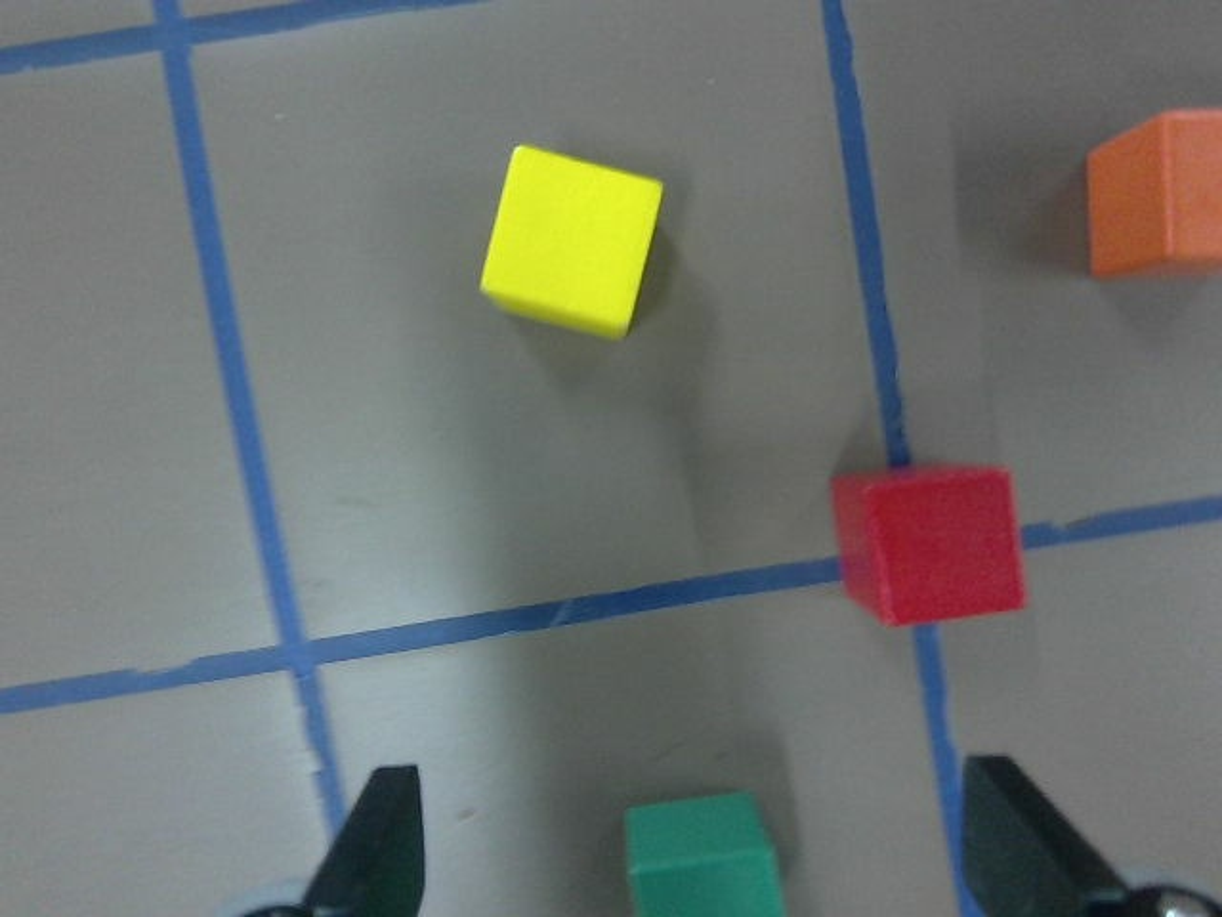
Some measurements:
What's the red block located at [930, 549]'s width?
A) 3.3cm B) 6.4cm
B

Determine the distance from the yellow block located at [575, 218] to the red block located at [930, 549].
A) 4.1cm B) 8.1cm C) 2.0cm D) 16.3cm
D

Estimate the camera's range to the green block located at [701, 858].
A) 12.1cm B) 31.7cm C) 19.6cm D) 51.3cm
B

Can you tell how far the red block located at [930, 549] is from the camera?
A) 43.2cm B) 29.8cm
B

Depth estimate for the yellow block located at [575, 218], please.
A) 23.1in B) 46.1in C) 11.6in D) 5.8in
C

